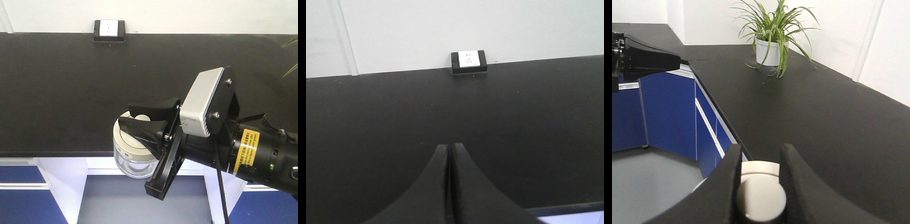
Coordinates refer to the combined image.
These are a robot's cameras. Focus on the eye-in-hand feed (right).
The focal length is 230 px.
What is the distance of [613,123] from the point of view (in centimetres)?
142.5

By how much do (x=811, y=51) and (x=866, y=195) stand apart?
106.8cm

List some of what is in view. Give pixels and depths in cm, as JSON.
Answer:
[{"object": "blue cabinets", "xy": [668, 112], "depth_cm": 139.9}, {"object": "potted plant", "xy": [772, 46], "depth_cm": 115.2}]

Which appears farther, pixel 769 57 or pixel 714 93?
pixel 769 57

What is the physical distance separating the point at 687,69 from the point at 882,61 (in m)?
0.945

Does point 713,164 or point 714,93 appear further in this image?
point 713,164

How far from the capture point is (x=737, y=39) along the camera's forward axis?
1.530m

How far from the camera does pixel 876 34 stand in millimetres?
1036

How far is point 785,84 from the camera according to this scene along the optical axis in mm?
1030

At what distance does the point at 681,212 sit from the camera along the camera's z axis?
68 millimetres

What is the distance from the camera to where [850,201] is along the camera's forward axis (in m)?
0.490

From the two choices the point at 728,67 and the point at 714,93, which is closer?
the point at 714,93

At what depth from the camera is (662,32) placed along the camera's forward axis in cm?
164.2

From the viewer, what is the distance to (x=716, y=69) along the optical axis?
1097 millimetres

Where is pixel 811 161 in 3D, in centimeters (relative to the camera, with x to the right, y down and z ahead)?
(12.7, 14.5, 58.7)

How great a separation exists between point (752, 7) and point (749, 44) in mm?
235

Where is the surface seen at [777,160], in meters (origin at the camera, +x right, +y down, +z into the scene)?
(0.041, 0.140, 0.579)

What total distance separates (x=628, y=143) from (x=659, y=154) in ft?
0.686
